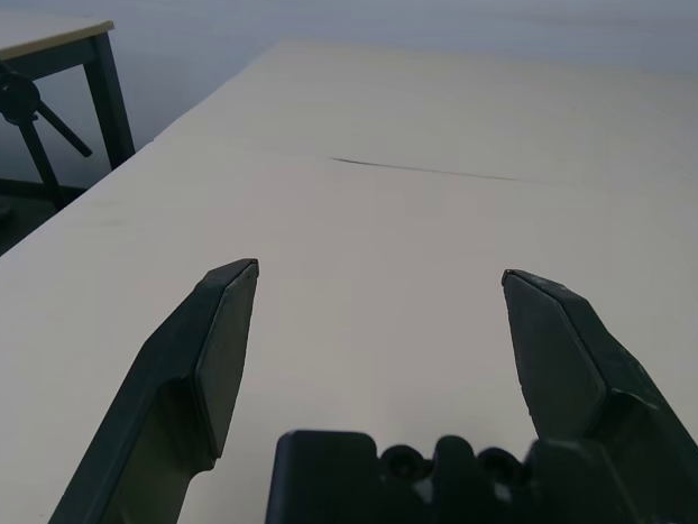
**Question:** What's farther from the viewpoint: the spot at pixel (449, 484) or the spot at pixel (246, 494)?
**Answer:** spot at pixel (246, 494)

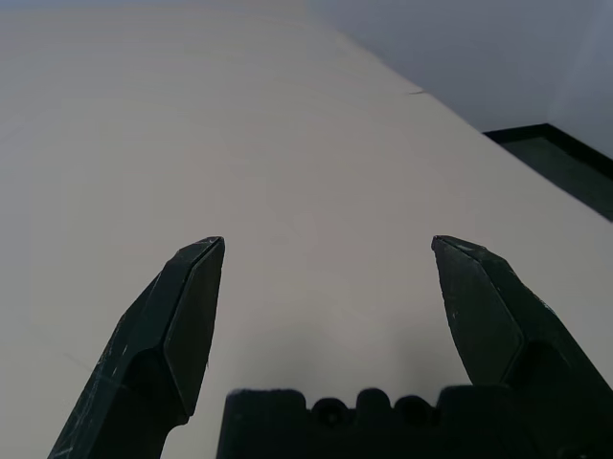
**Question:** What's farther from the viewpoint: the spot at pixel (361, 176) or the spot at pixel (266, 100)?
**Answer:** spot at pixel (266, 100)

